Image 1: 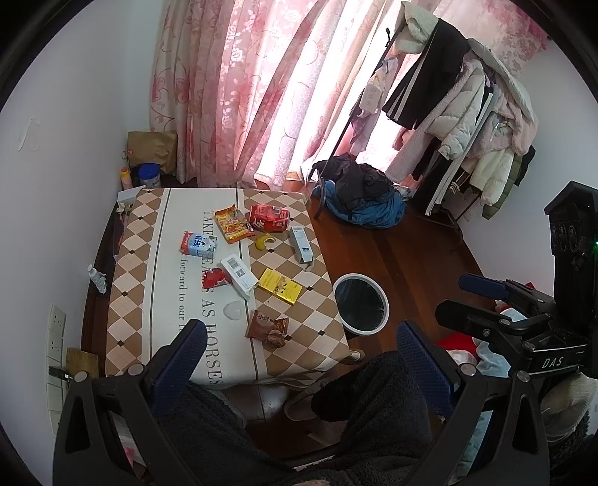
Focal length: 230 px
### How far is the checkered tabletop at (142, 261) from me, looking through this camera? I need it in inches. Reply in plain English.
The distance from the camera to the checkered tabletop at (142, 261) comes out to 19.0 in.

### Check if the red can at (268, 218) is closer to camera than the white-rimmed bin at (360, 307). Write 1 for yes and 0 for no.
1

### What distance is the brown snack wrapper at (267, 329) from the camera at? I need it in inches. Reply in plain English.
From the lens, the brown snack wrapper at (267, 329) is about 18.9 in away.

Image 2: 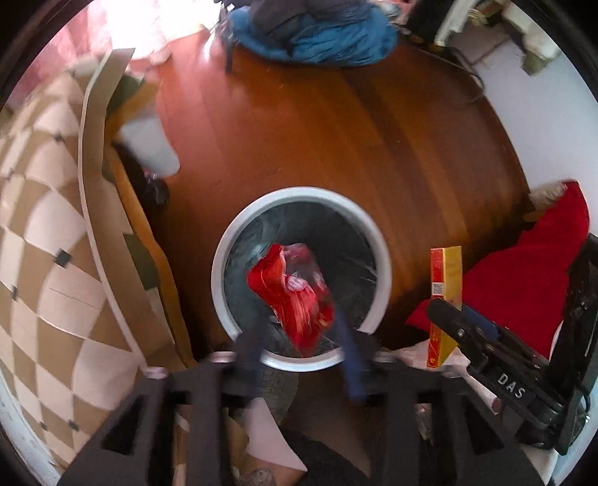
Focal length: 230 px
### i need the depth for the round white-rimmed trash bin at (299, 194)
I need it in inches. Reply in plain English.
In this image, the depth of the round white-rimmed trash bin at (299, 194) is roughly 12.0 in.

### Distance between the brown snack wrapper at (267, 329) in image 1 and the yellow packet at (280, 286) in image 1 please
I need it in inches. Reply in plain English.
The distance of the brown snack wrapper at (267, 329) in image 1 from the yellow packet at (280, 286) in image 1 is about 4.6 in.

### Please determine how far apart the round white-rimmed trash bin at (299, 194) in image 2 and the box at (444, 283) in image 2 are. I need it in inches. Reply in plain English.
Straight-line distance, the round white-rimmed trash bin at (299, 194) in image 2 to the box at (444, 283) in image 2: 8.6 in.

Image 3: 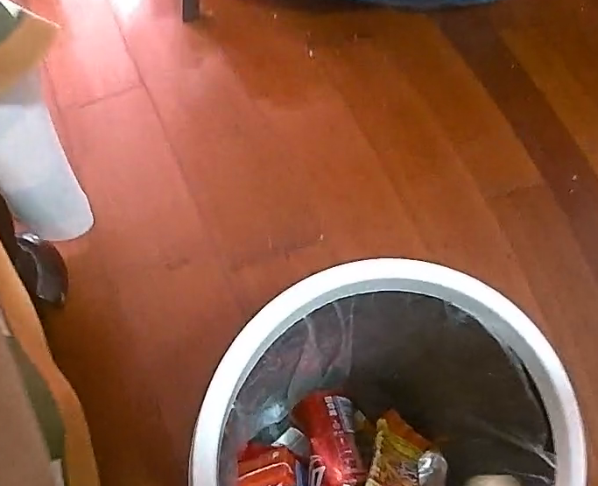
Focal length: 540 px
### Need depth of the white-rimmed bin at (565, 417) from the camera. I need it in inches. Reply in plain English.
The camera is separated from the white-rimmed bin at (565, 417) by 12.3 in.

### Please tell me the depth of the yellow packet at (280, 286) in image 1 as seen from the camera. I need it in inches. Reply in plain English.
The yellow packet at (280, 286) in image 1 appears at a camera distance of 22.0 in.

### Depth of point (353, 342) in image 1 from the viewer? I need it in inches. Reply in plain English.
Point (353, 342) in image 1 appears at a camera distance of 40.2 in.

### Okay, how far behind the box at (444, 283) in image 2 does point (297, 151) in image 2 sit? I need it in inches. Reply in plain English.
The additional distance from the camera to point (297, 151) in image 2, beyond the box at (444, 283) in image 2, is 17.8 in.

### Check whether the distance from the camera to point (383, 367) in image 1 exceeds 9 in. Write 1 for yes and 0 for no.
1

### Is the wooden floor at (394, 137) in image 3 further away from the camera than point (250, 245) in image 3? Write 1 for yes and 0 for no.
1

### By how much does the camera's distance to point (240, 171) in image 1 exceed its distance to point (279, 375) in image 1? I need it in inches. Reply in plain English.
Point (240, 171) in image 1 is more remote from the camera than point (279, 375) in image 1 by 31.5 in.

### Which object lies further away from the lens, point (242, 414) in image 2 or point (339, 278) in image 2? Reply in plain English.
Out of point (242, 414) in image 2 and point (339, 278) in image 2, the one further from the camera is point (339, 278) in image 2.

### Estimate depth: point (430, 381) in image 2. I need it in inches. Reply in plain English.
The camera depth at point (430, 381) in image 2 is 2.6 in.

